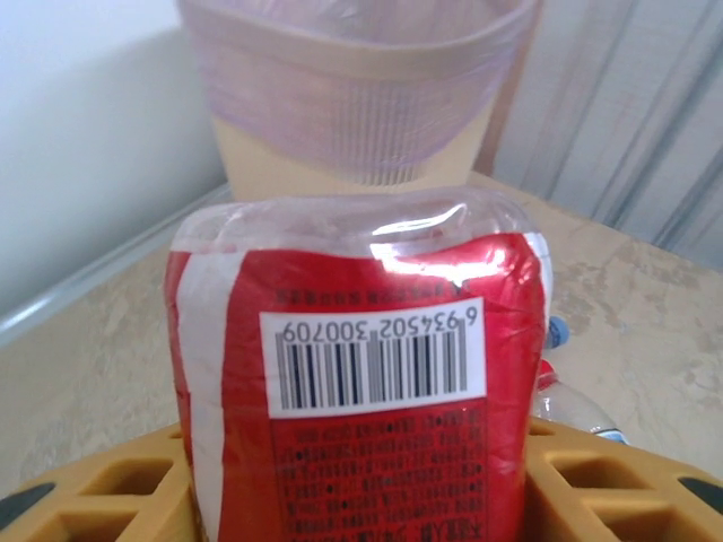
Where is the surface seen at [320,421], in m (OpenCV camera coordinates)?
(-0.004, 0.017, 0.047)

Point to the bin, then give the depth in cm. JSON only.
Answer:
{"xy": [350, 124], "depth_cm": 28.8}

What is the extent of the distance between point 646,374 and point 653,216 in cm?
30.1

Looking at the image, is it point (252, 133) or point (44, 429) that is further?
point (44, 429)

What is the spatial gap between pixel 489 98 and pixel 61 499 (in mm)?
380

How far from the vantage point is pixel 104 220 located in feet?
1.93

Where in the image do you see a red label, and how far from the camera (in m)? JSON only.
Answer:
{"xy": [362, 395], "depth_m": 0.047}

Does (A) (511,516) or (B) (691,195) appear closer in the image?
(A) (511,516)

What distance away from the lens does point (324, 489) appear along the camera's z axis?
4.8 cm

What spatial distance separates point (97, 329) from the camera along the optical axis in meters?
0.46

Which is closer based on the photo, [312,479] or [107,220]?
[312,479]

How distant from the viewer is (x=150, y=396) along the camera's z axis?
0.41 m

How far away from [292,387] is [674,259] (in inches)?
27.18

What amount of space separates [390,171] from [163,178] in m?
0.44

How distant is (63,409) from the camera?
40.0 centimetres

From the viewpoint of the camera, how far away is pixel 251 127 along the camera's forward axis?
0.34 metres

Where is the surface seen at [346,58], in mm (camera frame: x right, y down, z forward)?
(-6, -121, 254)

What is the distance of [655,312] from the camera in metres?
0.52

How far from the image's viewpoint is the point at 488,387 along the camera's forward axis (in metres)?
0.05
